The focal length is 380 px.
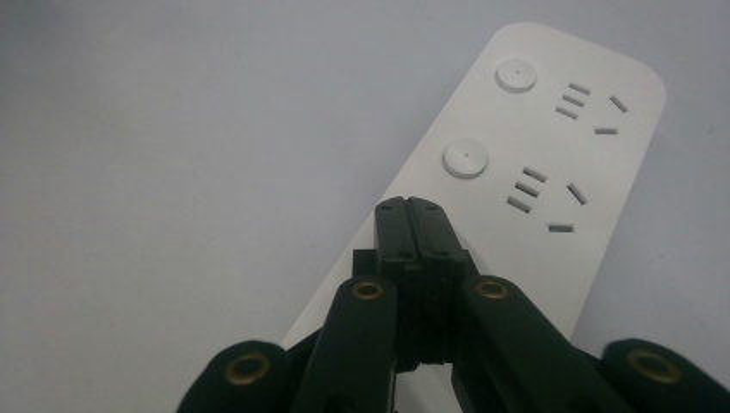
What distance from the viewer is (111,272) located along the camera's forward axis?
0.146 meters

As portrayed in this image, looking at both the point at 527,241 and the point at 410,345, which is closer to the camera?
the point at 410,345

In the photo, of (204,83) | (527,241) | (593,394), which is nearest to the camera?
(593,394)

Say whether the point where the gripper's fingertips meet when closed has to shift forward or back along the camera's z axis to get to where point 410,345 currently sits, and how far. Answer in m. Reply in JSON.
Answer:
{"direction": "back", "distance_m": 0.038}

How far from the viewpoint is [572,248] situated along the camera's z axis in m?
0.112

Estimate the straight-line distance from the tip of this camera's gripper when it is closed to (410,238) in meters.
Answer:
0.032

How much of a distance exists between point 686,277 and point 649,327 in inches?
1.01

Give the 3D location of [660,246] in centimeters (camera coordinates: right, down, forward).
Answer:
(11.4, 1.6, 14.4)

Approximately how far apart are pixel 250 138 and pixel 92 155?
0.073 meters

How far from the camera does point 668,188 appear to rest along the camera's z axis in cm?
15.4

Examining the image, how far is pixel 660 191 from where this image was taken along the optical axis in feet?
0.502

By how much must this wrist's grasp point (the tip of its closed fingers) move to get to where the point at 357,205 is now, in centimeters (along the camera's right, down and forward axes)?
(-1.2, -0.7, 4.3)

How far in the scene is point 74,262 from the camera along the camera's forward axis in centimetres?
14.8

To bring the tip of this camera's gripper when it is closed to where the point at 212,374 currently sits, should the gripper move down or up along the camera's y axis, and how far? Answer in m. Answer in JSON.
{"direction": "down", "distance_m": 0.018}

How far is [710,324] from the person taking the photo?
0.131 metres

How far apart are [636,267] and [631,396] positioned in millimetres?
113

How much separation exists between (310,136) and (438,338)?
0.390 ft

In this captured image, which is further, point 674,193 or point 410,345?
point 674,193

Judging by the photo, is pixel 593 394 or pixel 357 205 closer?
pixel 593 394

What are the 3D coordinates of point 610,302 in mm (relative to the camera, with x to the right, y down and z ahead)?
(90, 35, 136)

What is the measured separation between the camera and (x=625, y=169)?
122mm

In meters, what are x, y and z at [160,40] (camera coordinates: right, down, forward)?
(-0.109, -0.089, 0.200)

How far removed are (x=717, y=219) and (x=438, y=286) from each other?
0.480 feet

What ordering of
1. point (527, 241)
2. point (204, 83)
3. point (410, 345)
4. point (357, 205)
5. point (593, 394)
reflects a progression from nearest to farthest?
point (593, 394) → point (410, 345) → point (527, 241) → point (357, 205) → point (204, 83)

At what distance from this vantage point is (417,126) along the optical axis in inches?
6.73

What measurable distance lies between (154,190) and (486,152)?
0.451 ft

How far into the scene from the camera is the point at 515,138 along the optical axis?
129 mm
